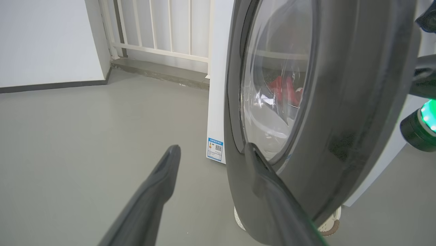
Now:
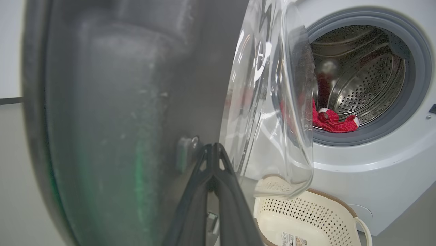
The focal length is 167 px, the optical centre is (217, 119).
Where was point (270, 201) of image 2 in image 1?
hidden
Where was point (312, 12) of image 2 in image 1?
out of view
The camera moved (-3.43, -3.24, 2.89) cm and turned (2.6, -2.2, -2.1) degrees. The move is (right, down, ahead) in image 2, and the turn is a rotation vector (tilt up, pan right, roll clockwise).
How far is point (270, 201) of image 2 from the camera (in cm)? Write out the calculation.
In image 1: hidden, so can't triangulate
Depth ~ 57.0 cm
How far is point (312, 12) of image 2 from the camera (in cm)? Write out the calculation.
In image 1: out of view, so can't triangulate
Depth ~ 35.6 cm
